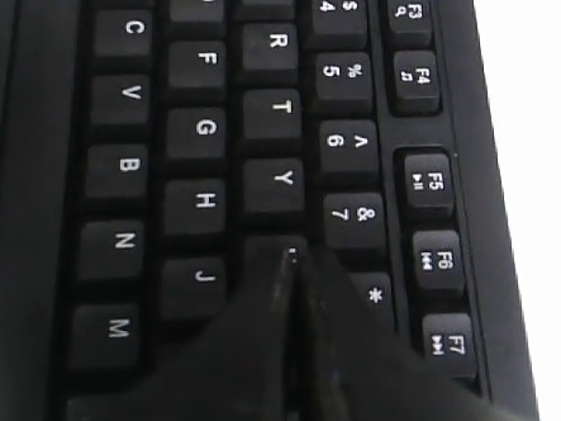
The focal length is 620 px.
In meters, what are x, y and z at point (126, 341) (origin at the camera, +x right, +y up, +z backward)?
(-0.034, -0.029, -0.143)

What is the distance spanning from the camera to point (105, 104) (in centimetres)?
15.6

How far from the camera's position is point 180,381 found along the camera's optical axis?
7.2cm

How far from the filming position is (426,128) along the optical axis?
15.8 cm

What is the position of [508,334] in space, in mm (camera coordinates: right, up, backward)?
(52, -28, -147)

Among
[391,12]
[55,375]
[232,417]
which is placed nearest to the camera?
[232,417]

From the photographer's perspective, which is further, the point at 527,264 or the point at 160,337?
the point at 527,264

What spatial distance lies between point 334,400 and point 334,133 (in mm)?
95

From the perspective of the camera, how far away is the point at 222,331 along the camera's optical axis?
0.085 meters

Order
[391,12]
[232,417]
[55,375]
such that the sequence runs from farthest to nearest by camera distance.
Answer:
[391,12]
[55,375]
[232,417]

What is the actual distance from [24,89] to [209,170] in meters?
0.052

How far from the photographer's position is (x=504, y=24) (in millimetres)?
191

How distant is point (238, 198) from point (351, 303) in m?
0.064

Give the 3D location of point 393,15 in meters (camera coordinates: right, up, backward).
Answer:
(0.030, 0.052, -0.162)

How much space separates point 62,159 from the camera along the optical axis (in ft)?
0.500

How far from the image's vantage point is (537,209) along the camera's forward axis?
17.7cm

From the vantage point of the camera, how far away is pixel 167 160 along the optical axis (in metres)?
0.152

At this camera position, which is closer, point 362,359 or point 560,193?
point 362,359

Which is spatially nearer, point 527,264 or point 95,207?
point 95,207

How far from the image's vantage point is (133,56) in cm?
15.9

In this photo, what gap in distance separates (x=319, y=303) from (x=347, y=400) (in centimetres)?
2.7

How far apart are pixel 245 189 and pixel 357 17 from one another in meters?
0.056
